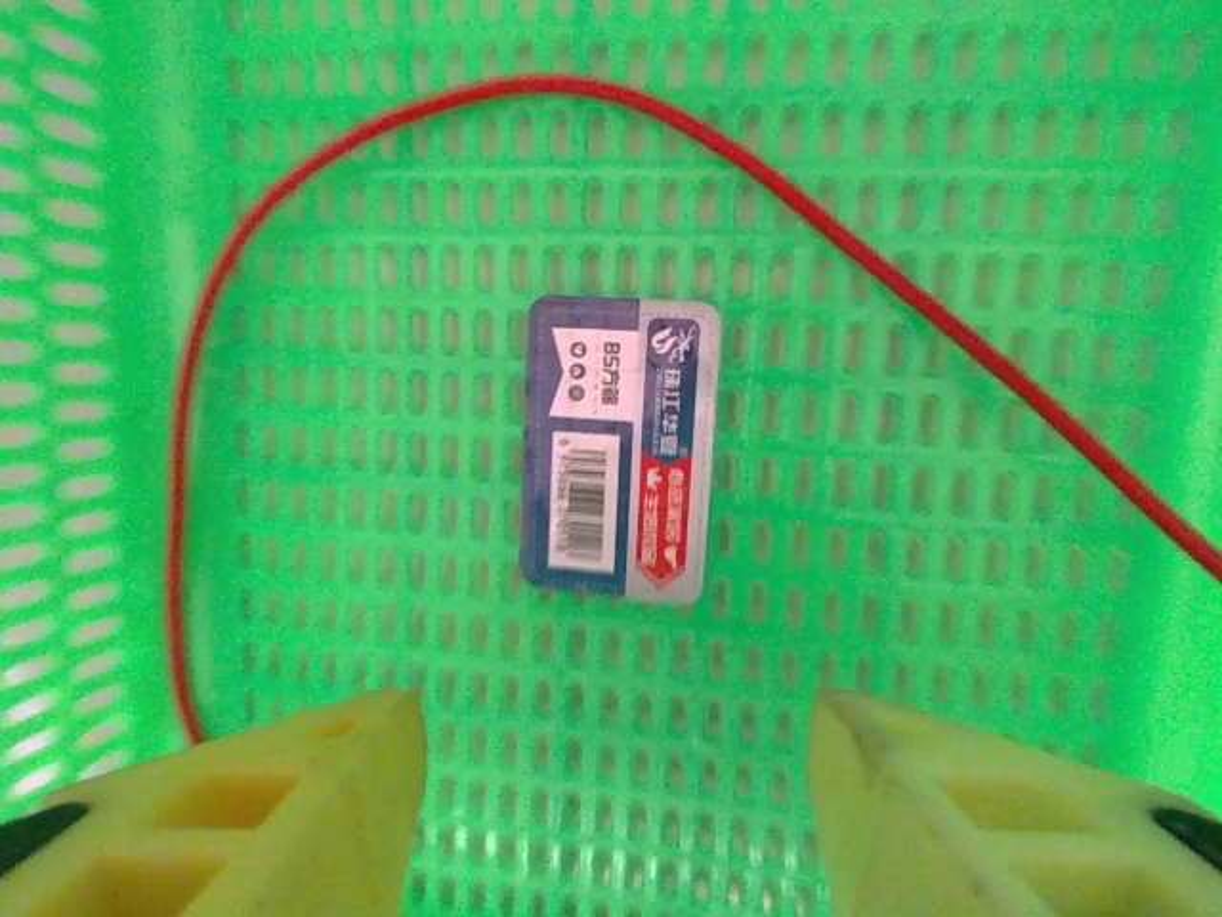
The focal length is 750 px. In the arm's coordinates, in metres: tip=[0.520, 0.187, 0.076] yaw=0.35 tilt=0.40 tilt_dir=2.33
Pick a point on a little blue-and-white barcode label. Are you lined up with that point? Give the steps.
Little blue-and-white barcode label: at (621, 449)
Going straight down, the gripper lands at: (659, 612)
Gap right in the picture ≈ -0.007 m
Gap up in the picture ≈ 0.031 m
Picture right, in the arm's axes = (cos(yaw), sin(yaw)) = (cos(0.35), sin(0.35)) = (0.939, 0.343)
Picture up, in the arm's axes = (-sin(yaw), cos(yaw)) = (-0.343, 0.939)
Move = gap right * picture right + gap up * picture up = -0.007 * (0.939, 0.343) + 0.031 * (-0.343, 0.939) = (-0.017, 0.027) m
Target = tip + move = (0.520, 0.187) + (-0.017, 0.027) = (0.503, 0.214) m
Length of the move = sqrt((-0.017)^2 + 0.027^2) = 0.032 m
Lined up (within 0.02 m)? 0.032 >= 0.02, so no
